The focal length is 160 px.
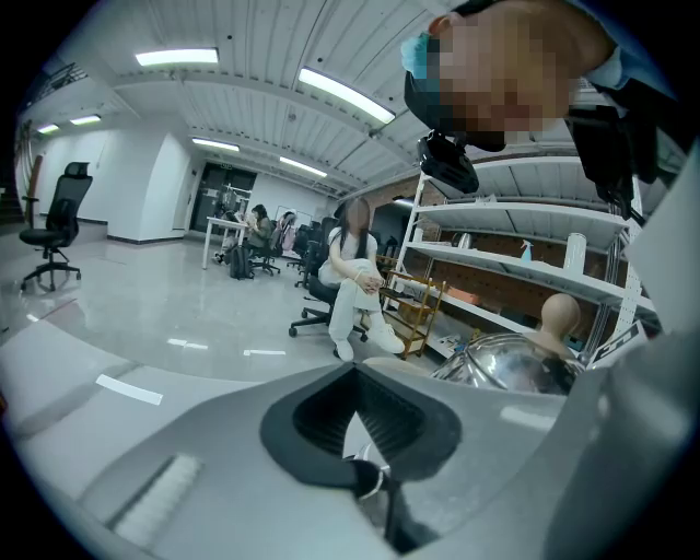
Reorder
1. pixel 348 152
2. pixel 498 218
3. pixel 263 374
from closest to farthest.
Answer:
1. pixel 263 374
2. pixel 498 218
3. pixel 348 152

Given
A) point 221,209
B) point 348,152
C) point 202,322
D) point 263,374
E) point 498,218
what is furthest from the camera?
point 348,152

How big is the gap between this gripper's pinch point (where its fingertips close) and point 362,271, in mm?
838

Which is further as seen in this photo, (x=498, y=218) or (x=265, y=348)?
(x=498, y=218)

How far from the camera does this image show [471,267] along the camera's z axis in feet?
5.366

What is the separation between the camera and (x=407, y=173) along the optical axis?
259.0cm

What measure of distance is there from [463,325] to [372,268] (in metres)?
1.393

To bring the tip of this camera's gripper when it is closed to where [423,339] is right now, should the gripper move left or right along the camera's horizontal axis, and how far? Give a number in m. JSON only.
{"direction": "right", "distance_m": 0.614}

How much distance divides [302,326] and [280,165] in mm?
4273

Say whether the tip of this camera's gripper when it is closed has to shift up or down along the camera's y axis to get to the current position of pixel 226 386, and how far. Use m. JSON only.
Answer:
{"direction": "down", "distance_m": 0.126}

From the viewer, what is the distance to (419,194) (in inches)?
66.17

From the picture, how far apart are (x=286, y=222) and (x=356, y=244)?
1977mm

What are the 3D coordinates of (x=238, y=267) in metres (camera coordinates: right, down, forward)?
(-1.526, -0.205, 1.964)

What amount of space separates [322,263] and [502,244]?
5.978ft

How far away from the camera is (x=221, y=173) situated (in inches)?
131.05

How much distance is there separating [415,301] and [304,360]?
0.997m

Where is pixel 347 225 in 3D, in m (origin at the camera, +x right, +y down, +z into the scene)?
(-0.039, -0.411, 1.157)

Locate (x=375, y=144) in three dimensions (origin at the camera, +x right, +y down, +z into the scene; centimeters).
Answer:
(41.8, -250.8, 247.9)

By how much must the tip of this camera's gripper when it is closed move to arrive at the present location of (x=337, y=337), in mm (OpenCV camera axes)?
(-104, 292, 897)

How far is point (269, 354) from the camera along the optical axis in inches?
34.81

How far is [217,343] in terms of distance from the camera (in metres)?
0.793

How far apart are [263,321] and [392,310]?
1.484 meters

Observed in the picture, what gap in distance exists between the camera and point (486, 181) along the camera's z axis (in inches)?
47.36

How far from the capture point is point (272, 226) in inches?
99.10

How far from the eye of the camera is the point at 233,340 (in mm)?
882

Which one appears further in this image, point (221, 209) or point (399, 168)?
point (399, 168)

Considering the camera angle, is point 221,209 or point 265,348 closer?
point 265,348
